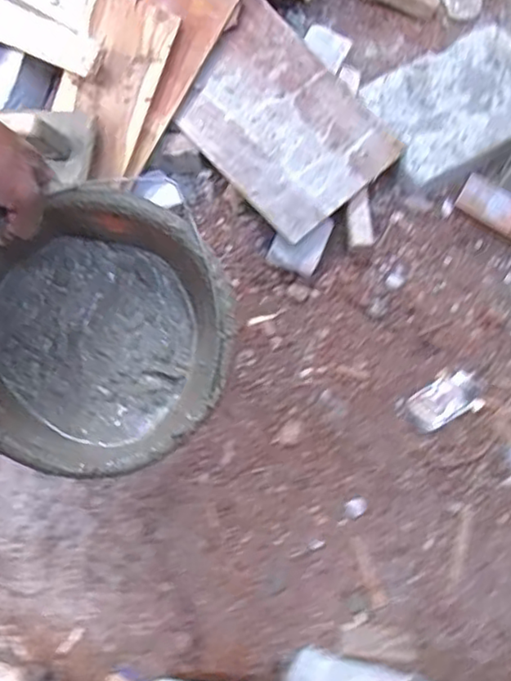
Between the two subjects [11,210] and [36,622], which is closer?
[11,210]

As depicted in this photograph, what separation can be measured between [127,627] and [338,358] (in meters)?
0.51

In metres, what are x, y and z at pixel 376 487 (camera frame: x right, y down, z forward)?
(0.184, 0.224, 0.942)

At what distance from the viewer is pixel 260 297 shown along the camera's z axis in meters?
1.03

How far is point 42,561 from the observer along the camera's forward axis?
0.94 metres

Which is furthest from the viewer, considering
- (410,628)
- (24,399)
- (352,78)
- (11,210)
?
(352,78)

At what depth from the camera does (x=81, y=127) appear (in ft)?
3.03

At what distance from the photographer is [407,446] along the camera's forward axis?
0.95 m

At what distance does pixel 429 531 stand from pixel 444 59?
76.7 centimetres

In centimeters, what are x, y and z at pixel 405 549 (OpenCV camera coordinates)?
(22.3, 31.3, 91.7)

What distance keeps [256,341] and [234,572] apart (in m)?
0.35

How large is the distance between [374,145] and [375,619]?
72.1 cm

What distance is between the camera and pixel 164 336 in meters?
0.64

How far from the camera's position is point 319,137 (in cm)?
100.3

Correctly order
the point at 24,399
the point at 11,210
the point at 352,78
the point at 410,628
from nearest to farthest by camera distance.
the point at 11,210 < the point at 24,399 < the point at 410,628 < the point at 352,78

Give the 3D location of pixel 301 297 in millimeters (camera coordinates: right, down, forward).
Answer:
(75, -68, 1022)

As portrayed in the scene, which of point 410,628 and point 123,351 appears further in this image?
point 410,628

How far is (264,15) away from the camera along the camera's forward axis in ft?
3.37

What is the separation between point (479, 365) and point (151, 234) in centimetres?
60.3

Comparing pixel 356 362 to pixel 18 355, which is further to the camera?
pixel 356 362

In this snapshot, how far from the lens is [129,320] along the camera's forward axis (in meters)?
0.64

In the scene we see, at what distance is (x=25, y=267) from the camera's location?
63.6 centimetres

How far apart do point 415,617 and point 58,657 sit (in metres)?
0.52
